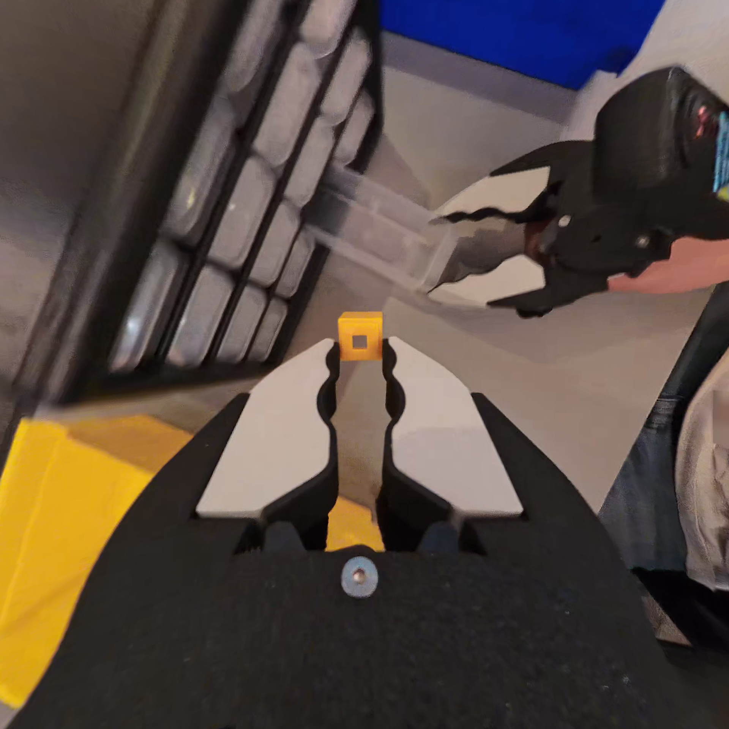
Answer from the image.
Q1. Tell me how far into the scene the point at <183, 379> sits, measured from the camera. A rough figure will do.
A1. ~164 mm

Q2. How much distance separates the camera from the point at <319, 143>? A rough figure will do.
A2. ~205 mm

Q3. how far is it the yellow bin at pixel <79, 493> to the small orange cube at pixel <360, 336>
A rough figure will do.
A3. ~331 mm

Q4. What's the distance to the small orange cube at pixel <360, 336> from the camera position? A rough figure will do.
A4. ~137 mm

Q5. Say which is nearer to the lens: the yellow bin at pixel <79, 493> or the black cabinet at pixel <252, 221>.
A5. the black cabinet

Q6. Work out how far the point at <420, 171> is from the camera's viewpoint. A rough figure will do.
A6. ~299 mm

Q7. Let me know whether the point at <210, 30> is farther from the camera than 200 mm. True or false?
A7. false

Q8. Who's closer to the camera, the drawer at pixel <378, 224> or the point at <624, 501>?
A8. the drawer at pixel <378, 224>

